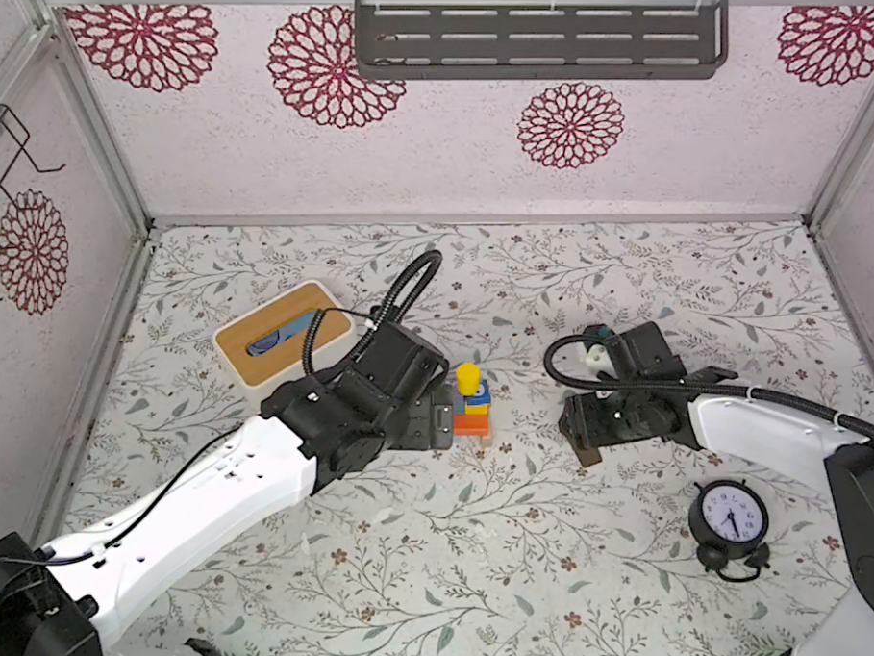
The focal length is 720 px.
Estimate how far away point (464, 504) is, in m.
0.919
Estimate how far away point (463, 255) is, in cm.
119.8
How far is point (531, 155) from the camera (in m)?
1.202
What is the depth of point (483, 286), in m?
1.153
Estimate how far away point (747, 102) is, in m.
1.115
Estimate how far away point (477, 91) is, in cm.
110.2
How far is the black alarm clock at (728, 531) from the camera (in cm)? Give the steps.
Opposite edges: (690, 533), (765, 529)
Physical size: about 9.2 cm
Size in pixels = sqrt((765 - 690)^2 + (533 - 529)^2) = 75 px
Depth = focal length * physical size / size in pixels = 720 * 9.2 / 75 = 88.3 cm
